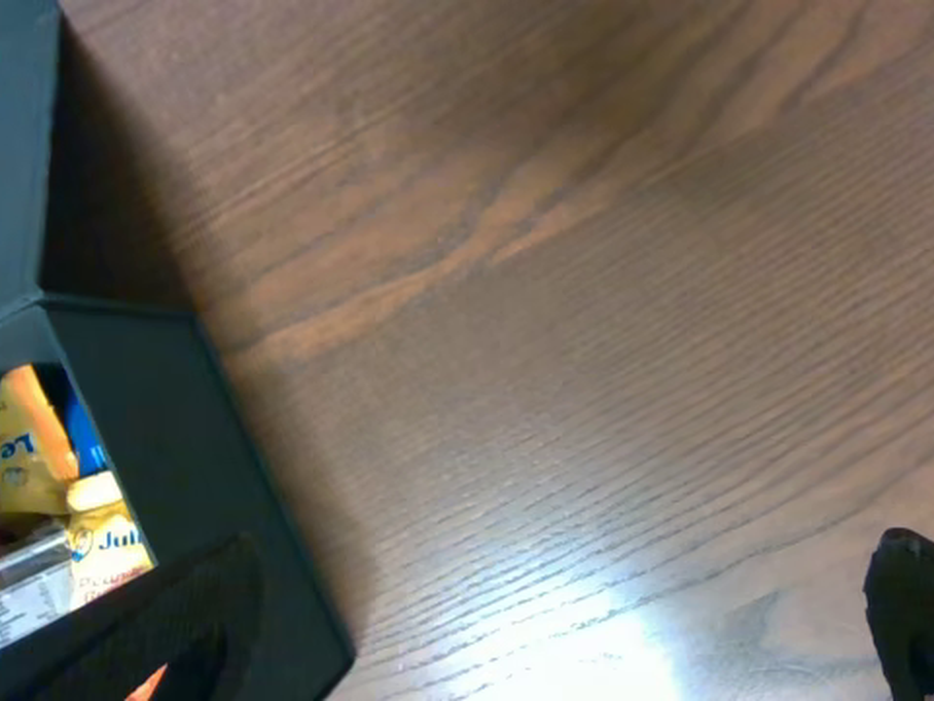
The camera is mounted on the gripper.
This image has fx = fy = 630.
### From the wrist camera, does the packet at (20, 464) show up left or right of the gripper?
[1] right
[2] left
2

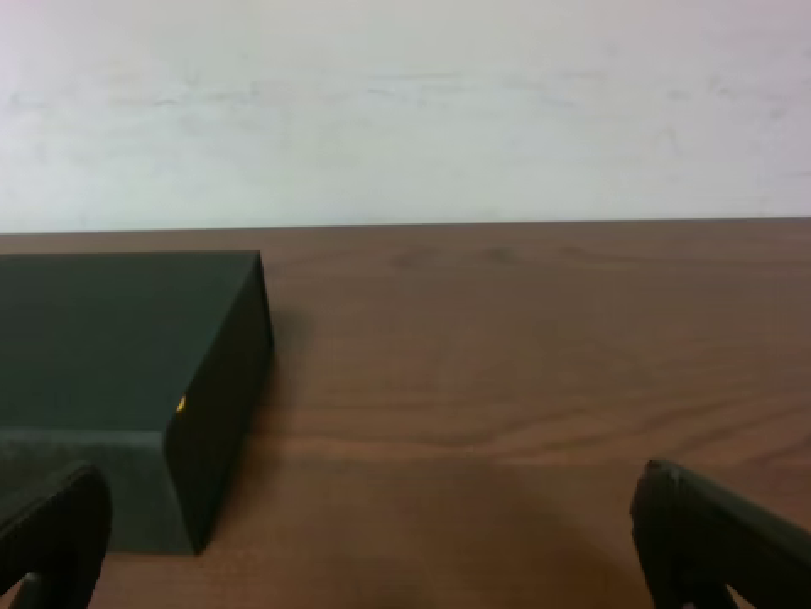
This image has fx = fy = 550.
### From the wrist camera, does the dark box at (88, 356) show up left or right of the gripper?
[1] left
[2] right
1

